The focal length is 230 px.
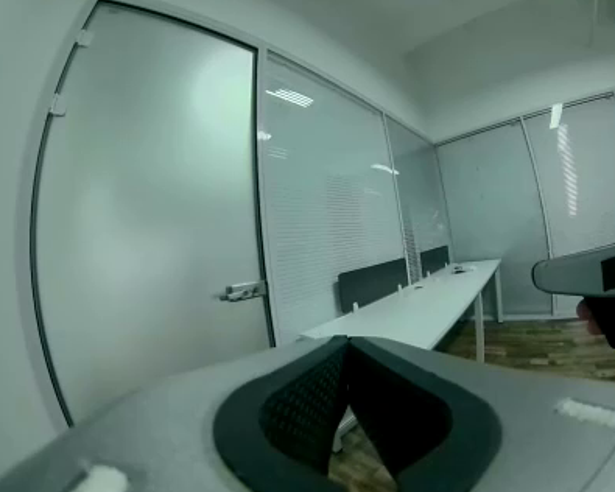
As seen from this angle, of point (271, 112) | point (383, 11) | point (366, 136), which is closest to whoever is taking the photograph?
point (271, 112)

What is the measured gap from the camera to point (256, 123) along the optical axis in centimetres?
108.0

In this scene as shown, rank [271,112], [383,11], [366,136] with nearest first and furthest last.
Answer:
[271,112] < [366,136] < [383,11]

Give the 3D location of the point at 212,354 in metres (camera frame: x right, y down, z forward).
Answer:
(-0.383, 0.431, 0.890)

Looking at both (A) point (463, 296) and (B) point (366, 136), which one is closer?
(A) point (463, 296)

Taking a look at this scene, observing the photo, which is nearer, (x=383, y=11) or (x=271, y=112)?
(x=271, y=112)

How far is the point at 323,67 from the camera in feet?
4.683

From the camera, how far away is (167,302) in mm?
814

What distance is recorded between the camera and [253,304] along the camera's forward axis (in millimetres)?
1026

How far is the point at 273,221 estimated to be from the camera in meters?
1.106

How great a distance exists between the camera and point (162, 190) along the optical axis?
82.6cm

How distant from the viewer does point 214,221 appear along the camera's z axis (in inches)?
37.32

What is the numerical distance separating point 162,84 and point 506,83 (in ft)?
10.640

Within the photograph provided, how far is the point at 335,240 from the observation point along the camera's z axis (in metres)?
1.359

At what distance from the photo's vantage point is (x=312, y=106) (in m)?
1.332

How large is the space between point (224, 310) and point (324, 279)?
55.3 cm

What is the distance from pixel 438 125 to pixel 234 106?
260.9cm

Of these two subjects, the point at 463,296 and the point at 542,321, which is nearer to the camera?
the point at 463,296

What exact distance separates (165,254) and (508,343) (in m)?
2.615

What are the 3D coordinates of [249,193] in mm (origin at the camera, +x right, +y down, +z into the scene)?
(-266, -235, 1055)

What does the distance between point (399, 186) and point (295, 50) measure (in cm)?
132.6

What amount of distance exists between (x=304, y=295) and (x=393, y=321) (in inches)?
17.94

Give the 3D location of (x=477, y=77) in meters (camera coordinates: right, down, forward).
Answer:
(2.011, -2.049, 1.972)
